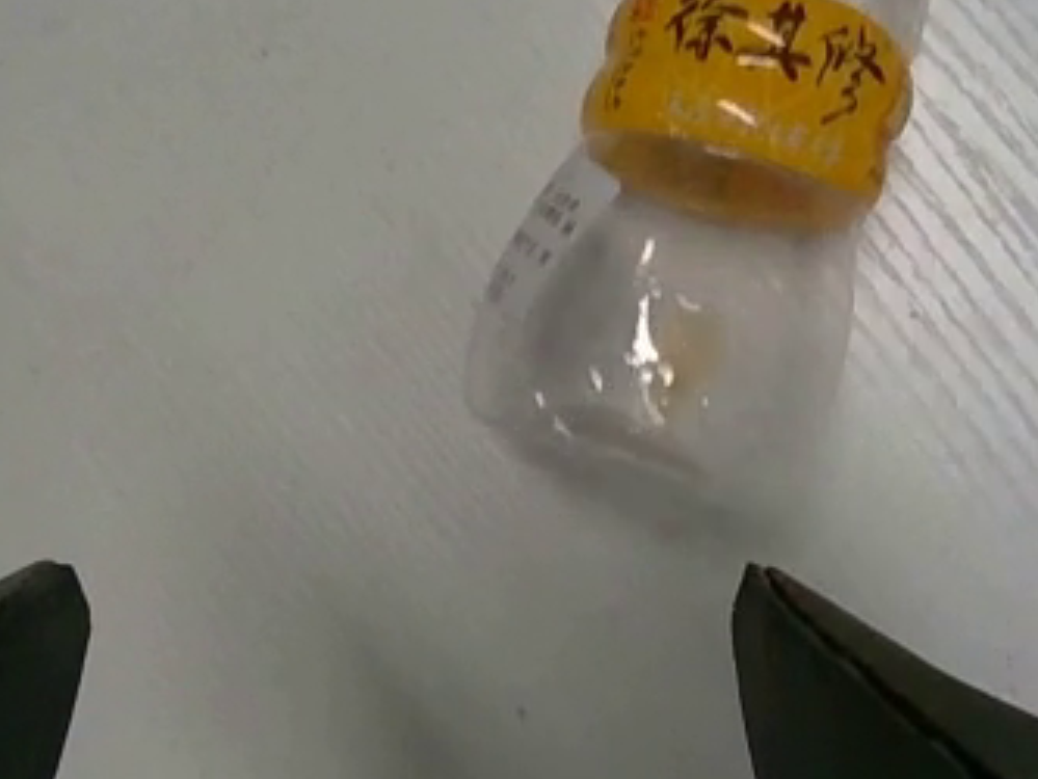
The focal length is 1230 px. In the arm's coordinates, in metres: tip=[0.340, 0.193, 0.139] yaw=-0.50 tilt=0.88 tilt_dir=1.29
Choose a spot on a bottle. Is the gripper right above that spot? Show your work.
Bottle: pixel (662, 328)
Where the gripper would land: (576, 512)
Offset right in the image ≈ 0.019 m
Offset up in the image ≈ 0.041 m
Image right, in the arm's axes = (cos(yaw), sin(yaw)) = (cos(-0.50), sin(-0.50)) = (0.878, -0.479)
Image up, in the arm's axes = (-sin(yaw), cos(yaw)) = (0.479, 0.878)
Move = offset right × image right + offset up × image up = 0.019 × (0.878, -0.479) + 0.041 × (0.479, 0.878) = (0.036, 0.027) m
Goal = tip + move = (0.340, 0.193) + (0.036, 0.027) = (0.376, 0.220) m
Length of the move = √(0.036² + 0.027²) = 0.045 m
Lined up (within 0.02 m)? 0.045 ≥ 0.02, so no
